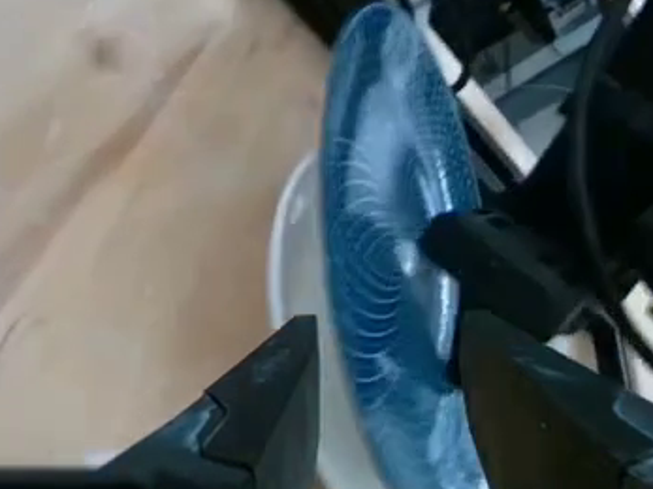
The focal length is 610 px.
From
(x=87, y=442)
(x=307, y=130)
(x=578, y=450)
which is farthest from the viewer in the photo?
(x=307, y=130)

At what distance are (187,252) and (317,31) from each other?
0.698ft

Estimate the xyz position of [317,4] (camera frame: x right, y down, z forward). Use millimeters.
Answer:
(-6, -150, 380)

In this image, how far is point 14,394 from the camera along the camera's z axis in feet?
0.552

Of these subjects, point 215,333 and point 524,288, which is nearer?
point 524,288

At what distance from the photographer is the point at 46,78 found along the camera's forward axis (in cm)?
22.0

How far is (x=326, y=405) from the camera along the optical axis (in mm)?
255

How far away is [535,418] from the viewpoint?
2.91 inches

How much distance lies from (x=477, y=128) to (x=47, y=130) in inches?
14.21

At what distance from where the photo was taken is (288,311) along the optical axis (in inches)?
10.34

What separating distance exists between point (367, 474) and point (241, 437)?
210 millimetres

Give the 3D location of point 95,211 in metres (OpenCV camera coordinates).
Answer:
(-0.081, -0.011, 0.212)

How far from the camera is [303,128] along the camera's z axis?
0.334 m

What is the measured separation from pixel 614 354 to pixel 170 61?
1.419 feet

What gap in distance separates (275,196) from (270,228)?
20 millimetres

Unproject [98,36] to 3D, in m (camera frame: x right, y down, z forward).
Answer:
(-0.093, -0.085, 0.249)

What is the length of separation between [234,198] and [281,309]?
5.4 cm

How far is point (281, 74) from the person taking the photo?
340 millimetres

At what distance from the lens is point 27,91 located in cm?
21.2

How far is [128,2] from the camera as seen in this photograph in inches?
10.68

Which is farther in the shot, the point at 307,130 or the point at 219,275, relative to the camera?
the point at 307,130

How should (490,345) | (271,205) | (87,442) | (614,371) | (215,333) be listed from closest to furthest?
(490,345)
(87,442)
(215,333)
(271,205)
(614,371)

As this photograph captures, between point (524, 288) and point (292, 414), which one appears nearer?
point (292, 414)
